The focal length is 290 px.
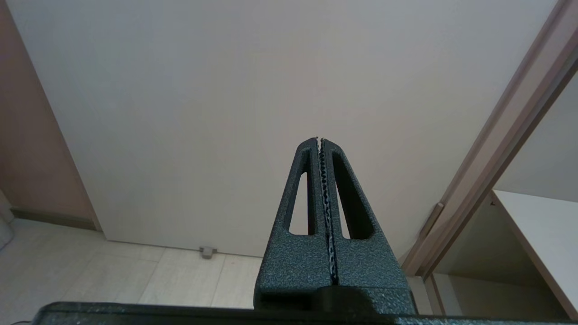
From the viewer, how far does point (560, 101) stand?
484 millimetres

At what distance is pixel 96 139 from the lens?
2.185 feet

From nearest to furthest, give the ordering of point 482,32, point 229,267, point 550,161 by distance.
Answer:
point 482,32
point 550,161
point 229,267

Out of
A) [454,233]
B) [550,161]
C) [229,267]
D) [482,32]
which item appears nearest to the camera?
[482,32]

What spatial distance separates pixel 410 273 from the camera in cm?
87.2

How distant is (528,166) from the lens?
568 millimetres

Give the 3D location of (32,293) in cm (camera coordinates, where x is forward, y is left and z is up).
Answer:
(76.5, 68.6, -34.0)

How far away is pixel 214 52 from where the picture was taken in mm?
524

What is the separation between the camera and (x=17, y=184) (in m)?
0.855

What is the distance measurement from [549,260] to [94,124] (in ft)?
3.091

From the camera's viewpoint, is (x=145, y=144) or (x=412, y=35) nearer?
(x=412, y=35)

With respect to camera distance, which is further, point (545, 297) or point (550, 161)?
point (545, 297)

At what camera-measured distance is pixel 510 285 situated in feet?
2.603

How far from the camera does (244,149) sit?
65.0 cm

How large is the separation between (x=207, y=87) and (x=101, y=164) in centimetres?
36.9

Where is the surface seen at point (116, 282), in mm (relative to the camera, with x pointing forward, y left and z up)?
(803, 485, -327)

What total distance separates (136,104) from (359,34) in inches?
18.35

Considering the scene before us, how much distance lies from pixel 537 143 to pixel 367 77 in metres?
0.349

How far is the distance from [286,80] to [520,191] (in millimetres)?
551

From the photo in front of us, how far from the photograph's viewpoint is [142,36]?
51.6cm

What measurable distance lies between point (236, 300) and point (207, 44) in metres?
0.661

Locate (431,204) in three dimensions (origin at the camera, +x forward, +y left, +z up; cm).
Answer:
(70.4, -35.2, -9.3)

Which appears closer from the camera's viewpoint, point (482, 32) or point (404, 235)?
point (482, 32)
